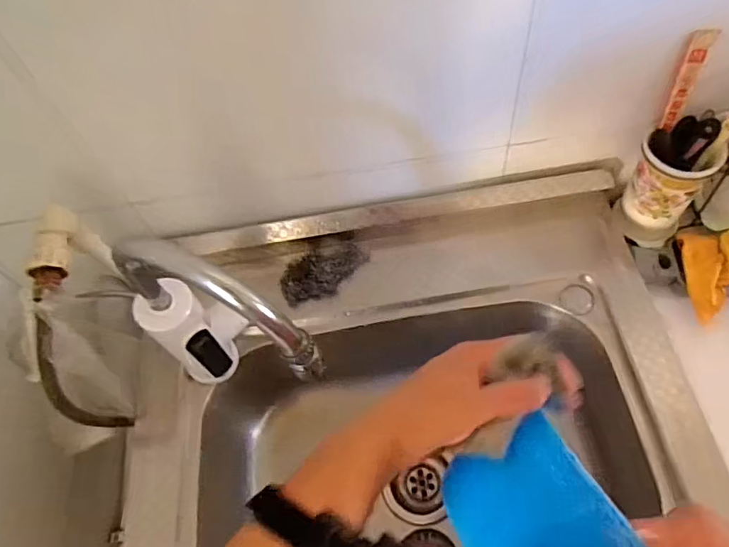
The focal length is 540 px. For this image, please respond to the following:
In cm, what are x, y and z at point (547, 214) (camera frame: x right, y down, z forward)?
(22.9, -7.3, 65.8)

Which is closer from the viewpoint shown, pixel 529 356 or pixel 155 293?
pixel 529 356

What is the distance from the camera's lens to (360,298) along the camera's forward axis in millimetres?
672

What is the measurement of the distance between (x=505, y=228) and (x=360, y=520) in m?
0.431

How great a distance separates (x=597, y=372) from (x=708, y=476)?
0.459 ft

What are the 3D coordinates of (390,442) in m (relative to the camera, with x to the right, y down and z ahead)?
(0.017, 0.107, 0.340)

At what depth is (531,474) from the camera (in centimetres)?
30.2

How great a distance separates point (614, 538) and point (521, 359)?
108 millimetres

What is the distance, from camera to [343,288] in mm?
669

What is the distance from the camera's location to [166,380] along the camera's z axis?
616 millimetres

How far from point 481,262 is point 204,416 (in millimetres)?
373

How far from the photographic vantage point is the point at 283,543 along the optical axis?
1.004 ft

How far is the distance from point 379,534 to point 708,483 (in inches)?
13.32

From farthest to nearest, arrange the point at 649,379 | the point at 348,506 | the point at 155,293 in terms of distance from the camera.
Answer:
the point at 649,379 > the point at 155,293 > the point at 348,506

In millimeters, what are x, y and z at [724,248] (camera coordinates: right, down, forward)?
(436, -30, 627)

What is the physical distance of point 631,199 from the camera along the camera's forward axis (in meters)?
0.640

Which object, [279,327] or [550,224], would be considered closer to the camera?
[279,327]

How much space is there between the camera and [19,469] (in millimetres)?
656

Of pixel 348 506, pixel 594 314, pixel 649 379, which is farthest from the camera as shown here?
pixel 594 314

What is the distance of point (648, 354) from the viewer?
0.557 metres

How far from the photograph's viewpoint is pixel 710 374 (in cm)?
110.1

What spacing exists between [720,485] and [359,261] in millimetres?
442

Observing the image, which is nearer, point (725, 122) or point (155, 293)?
point (155, 293)
